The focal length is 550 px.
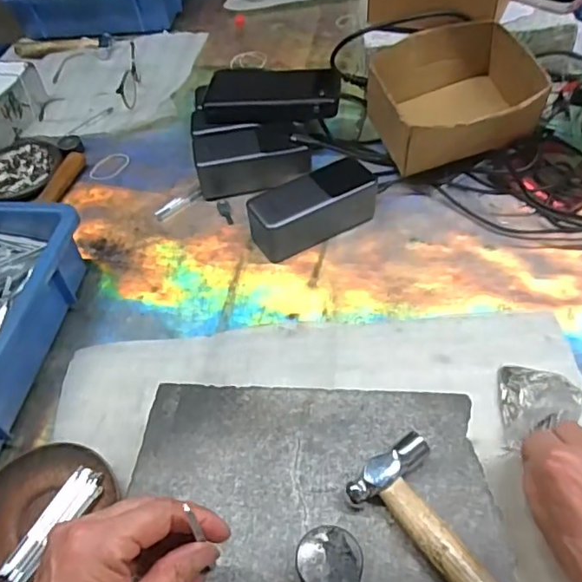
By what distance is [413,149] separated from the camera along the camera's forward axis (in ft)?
1.848

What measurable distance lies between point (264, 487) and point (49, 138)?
22.72 inches

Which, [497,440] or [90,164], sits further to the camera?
[90,164]

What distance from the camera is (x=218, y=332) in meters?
0.504

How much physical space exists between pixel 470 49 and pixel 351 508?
523 mm

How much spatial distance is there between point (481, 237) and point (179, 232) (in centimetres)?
31.6

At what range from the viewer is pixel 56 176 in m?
0.644

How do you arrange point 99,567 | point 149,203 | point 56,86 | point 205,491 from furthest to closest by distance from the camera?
point 56,86 > point 149,203 > point 205,491 > point 99,567

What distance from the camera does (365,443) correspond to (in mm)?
367

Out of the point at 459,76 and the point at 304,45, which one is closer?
the point at 459,76

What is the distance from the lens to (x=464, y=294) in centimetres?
51.4

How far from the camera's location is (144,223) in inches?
24.19

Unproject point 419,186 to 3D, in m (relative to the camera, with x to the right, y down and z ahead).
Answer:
(0.140, -0.114, 0.612)

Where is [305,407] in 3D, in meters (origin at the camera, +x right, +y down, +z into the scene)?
(0.010, 0.084, 0.387)

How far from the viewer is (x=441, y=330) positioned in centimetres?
48.9

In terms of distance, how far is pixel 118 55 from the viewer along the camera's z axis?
862mm

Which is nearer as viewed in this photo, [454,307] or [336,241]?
[454,307]

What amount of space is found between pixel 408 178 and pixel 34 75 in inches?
20.74

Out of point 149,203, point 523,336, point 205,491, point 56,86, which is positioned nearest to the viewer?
point 205,491

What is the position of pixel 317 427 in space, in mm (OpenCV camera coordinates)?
(19, 95, 377)

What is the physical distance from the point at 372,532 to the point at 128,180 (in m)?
0.512

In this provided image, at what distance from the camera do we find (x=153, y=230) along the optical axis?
0.606 m

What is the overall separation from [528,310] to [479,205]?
0.481 feet
